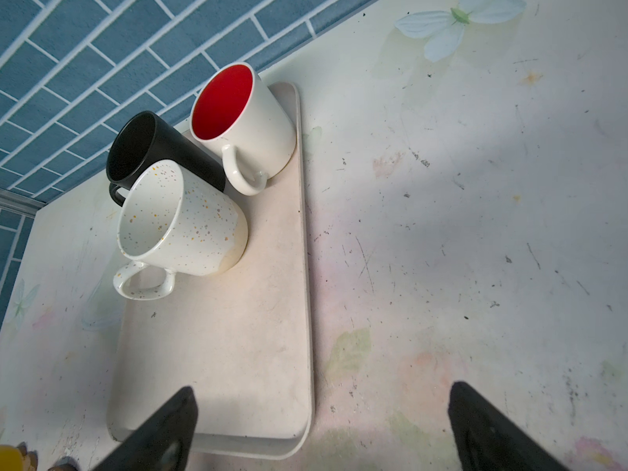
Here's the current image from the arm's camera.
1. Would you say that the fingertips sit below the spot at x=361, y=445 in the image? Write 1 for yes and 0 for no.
0.
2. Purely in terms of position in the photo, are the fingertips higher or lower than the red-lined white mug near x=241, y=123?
In the photo, the fingertips appear lower than the red-lined white mug near x=241, y=123.
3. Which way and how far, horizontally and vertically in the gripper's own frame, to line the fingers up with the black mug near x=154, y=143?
To center the black mug near x=154, y=143 on the tool axis, the gripper moves 16.5 centimeters left and 5.5 centimeters up.
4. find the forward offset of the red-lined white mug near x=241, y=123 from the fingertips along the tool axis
I'd say 20.1 centimeters.
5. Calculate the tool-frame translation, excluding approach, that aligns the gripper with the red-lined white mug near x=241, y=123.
The gripper should go 6.8 centimeters left and 7.3 centimeters up.
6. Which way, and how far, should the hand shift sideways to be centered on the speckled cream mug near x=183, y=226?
About 11.2 centimeters left.
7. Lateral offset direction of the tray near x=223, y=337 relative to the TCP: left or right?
Going by the photo, left.
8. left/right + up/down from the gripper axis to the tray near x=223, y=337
Aligning the claw with the tray near x=223, y=337 in the gripper's frame takes 9.9 centimeters left and 11.8 centimeters down.
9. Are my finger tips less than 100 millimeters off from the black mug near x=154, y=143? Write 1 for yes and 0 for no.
0
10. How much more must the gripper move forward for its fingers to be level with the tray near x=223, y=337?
Around 14.8 centimeters forward.
